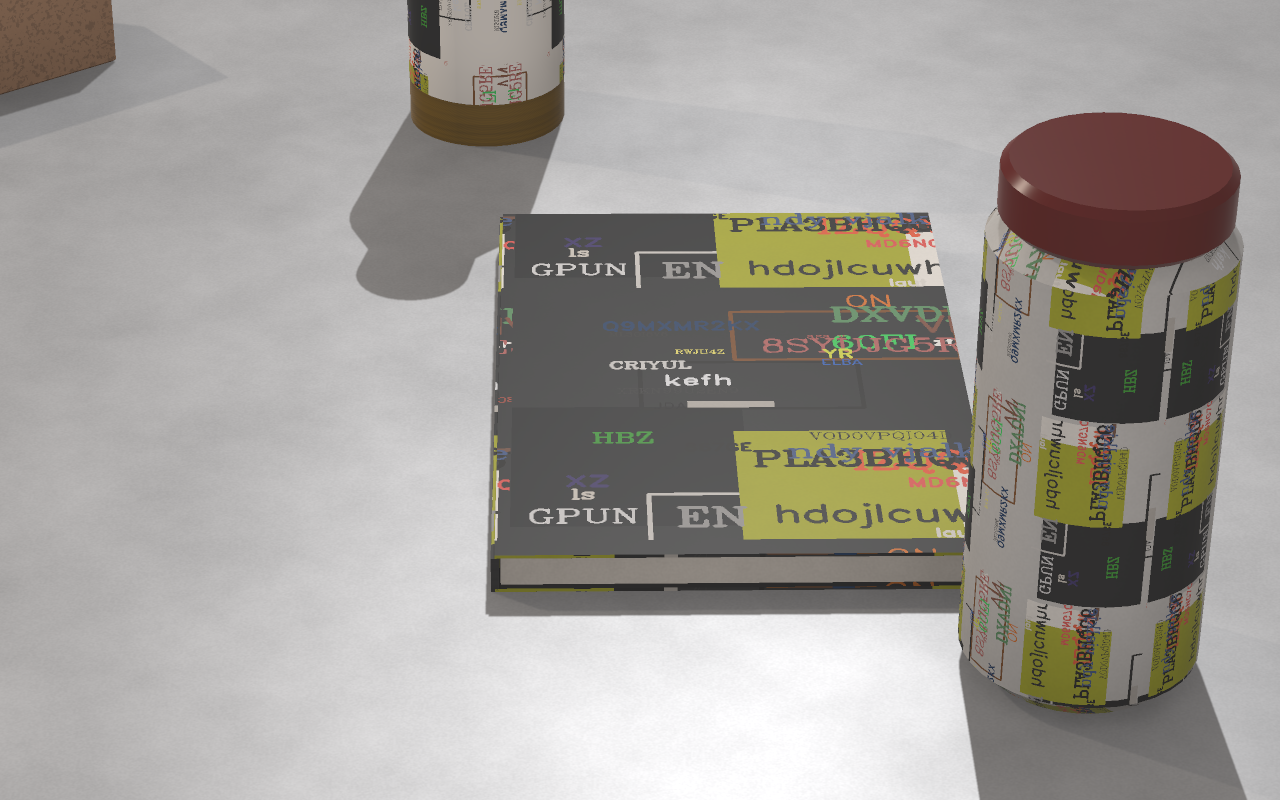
Depth-wise, the jar at pixel <1099, 409> or the book at pixel <726, 404>: which comes first?
[A] the jar
[B] the book
[A]
How much more remote from the camera is the spot at pixel <179, 363> than the spot at pixel <895, 779>?
[A] 17.1 centimetres
[B] 11.0 centimetres
[A]
Depth check: which is nearer the camera, the spot at pixel <248, 565> or the spot at pixel <1099, 99>?
[A] the spot at pixel <1099, 99>
[B] the spot at pixel <248, 565>
[B]
So is the spot at pixel <1243, 615> further from the camera than 40 centimetres, would you say?
[A] Yes
[B] No
[A]
Guess how far the spot at pixel <925, 549> is from the lens.
[A] 45.7 centimetres
[B] 162.4 centimetres
[C] 24.2 centimetres
[D] 86.1 centimetres
[D]
How far is the spot at pixel <142, 695> from where the picture was taken?
[A] 194.0 centimetres
[B] 298.0 centimetres
[C] 126.3 centimetres
[D] 82.2 centimetres
[D]
